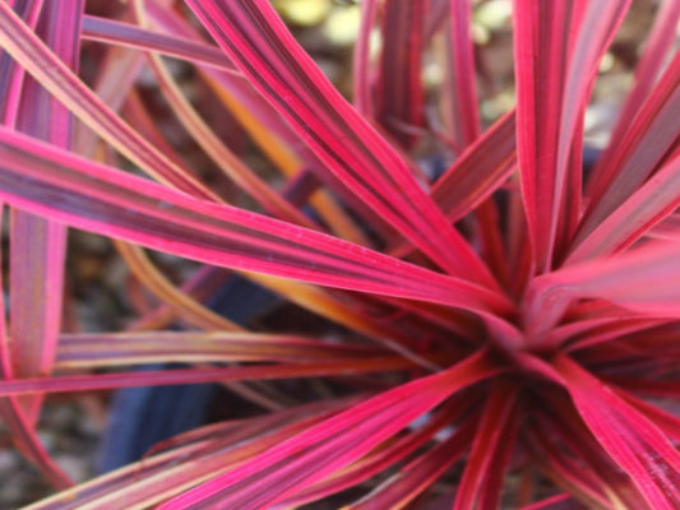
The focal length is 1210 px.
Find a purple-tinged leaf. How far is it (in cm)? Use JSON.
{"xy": [197, 349], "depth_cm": 75.1}
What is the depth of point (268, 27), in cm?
62.1
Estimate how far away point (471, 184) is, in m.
0.716
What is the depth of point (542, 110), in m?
0.633
